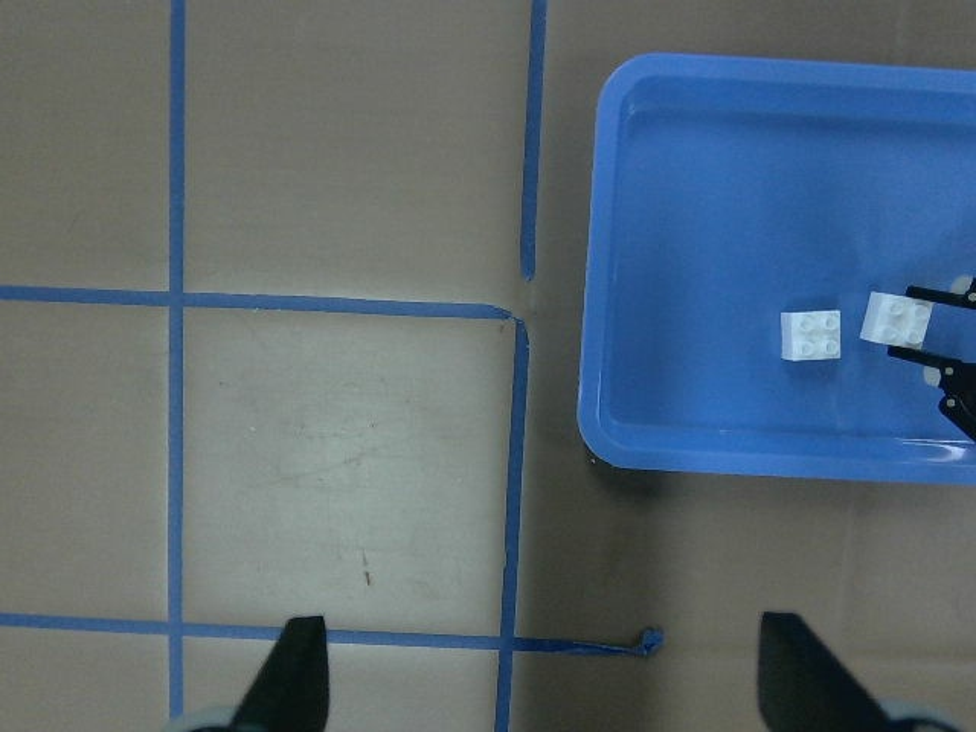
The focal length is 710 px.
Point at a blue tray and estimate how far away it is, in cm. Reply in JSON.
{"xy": [764, 186], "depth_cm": 47.7}
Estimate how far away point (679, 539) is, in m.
0.503
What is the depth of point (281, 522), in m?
0.504
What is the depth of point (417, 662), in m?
0.514
